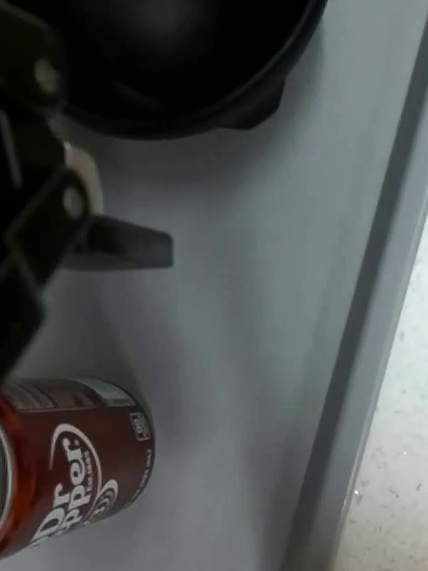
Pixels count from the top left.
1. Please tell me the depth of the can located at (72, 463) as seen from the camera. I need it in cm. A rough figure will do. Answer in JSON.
{"answer_cm": 22}
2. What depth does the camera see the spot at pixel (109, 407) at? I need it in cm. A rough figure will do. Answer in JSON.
{"answer_cm": 26}
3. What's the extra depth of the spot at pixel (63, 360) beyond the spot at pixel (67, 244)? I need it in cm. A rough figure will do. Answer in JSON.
{"answer_cm": 20}
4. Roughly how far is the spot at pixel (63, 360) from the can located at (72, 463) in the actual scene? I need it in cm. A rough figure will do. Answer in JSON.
{"answer_cm": 9}
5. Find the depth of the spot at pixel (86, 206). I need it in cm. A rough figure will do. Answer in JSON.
{"answer_cm": 12}
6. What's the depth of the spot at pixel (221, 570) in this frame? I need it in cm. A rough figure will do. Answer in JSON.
{"answer_cm": 28}
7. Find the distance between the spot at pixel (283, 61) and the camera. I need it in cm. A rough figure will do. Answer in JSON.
{"answer_cm": 23}
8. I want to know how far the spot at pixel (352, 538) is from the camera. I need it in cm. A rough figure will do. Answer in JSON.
{"answer_cm": 27}
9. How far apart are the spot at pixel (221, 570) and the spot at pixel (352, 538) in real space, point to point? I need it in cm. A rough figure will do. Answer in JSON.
{"answer_cm": 5}
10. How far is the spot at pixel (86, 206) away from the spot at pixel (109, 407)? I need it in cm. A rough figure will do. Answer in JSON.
{"answer_cm": 16}
